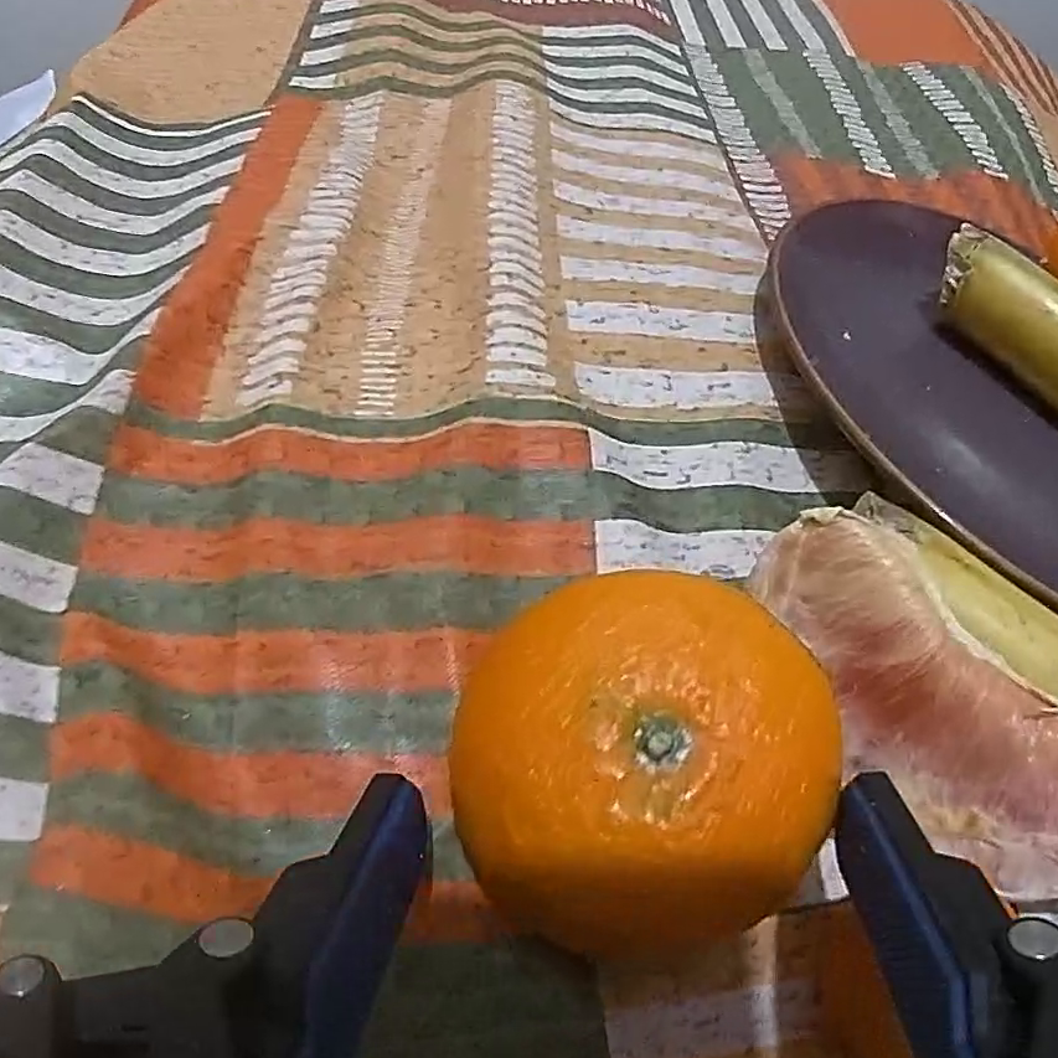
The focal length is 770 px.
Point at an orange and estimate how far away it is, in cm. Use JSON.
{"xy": [643, 763], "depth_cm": 9.8}
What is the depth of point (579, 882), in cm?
9.8
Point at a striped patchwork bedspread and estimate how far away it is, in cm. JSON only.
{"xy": [125, 511], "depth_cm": 14.0}
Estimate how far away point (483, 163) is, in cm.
22.8
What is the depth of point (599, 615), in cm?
11.1
